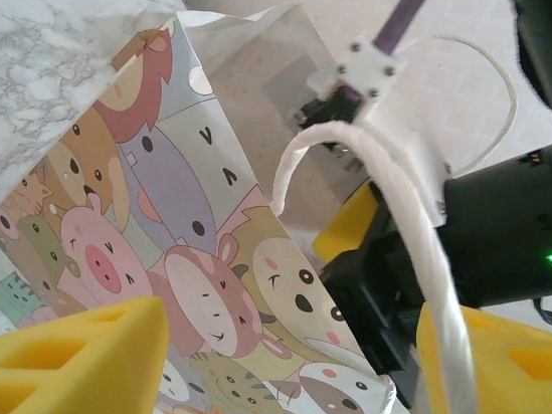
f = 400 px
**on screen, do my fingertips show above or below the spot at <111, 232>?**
below

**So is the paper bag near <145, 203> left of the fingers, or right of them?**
left

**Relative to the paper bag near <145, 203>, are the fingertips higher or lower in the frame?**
lower

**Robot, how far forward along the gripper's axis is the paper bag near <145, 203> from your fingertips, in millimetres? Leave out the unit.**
70

